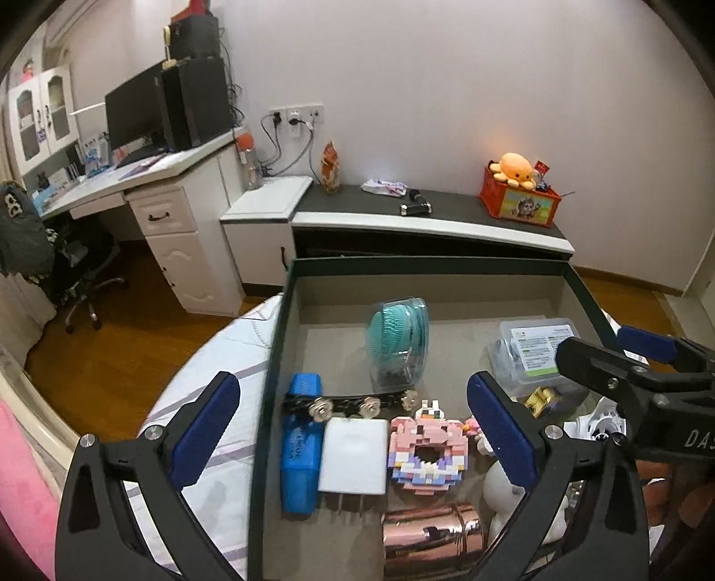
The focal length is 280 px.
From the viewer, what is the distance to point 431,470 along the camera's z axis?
13.3cm

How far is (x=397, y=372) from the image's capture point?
171 millimetres

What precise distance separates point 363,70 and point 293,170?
1.888 feet

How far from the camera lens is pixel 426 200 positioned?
1099 mm

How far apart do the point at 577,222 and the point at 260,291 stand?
1.768m

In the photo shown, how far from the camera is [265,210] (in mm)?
999

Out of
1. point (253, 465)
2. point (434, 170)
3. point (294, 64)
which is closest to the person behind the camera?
point (253, 465)

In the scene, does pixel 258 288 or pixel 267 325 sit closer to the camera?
pixel 267 325

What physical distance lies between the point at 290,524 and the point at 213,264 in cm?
103.1

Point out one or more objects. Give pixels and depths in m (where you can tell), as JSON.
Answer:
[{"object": "white desk", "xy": [155, 175], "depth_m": 0.683}, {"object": "office chair", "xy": [76, 264]}, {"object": "pink block model", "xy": [428, 452], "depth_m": 0.151}, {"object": "clear case", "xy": [397, 344]}, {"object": "low dark-topped cabinet", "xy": [446, 210], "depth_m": 1.035}, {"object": "orange crate", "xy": [518, 199], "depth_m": 0.932}]

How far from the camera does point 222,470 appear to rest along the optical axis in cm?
14.8

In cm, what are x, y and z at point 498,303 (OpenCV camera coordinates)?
(14.3, 0.9, 24.0)

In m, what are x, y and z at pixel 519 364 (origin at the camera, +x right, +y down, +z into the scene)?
(0.124, 0.052, 0.171)

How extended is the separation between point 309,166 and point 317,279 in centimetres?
112.6

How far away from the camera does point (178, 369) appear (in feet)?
3.201

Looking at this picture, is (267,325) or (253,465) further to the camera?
(267,325)

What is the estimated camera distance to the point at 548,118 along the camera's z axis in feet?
2.688

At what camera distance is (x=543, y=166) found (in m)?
0.956
